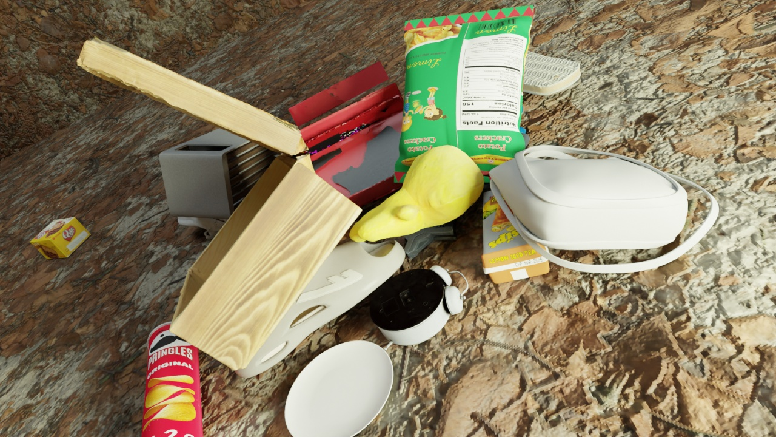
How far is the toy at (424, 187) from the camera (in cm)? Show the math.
Opposite edges: (357, 241), (453, 145)
Real size across the view ≈ 17.8 cm
Apparent size = √((453 − 357)² + (241 − 145)²) = 136 px
Focal length ≈ 560 px
Depth = focal length × real size ÷ apparent size = 560 × 17.8 ÷ 136 = 73.3 cm
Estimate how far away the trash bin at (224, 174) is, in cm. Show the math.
Opposite edges: (159, 158), (275, 158)
Real size across the view ≈ 21.5 cm
Apparent size = 275 − 159 = 116 px
Depth = focal length × real size ÷ apparent size = 560 × 21.5 ÷ 116 = 103.8 cm
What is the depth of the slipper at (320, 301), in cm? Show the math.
Opposite edges: (236, 371), (396, 240)
Real size across the view ≈ 26.8 cm
Apparent size = √((396 − 236)² + (371 − 240)²) = 207 px
Depth = focal length × real size ÷ apparent size = 560 × 26.8 ÷ 207 = 72.5 cm
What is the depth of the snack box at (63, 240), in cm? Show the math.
Opposite edges: (42, 254), (78, 220)
Real size across the view ≈ 12.3 cm
Apparent size = √((78 − 42)² + (254 − 220)²) = 50 px
Depth = focal length × real size ÷ apparent size = 560 × 12.3 ÷ 50 = 137.8 cm
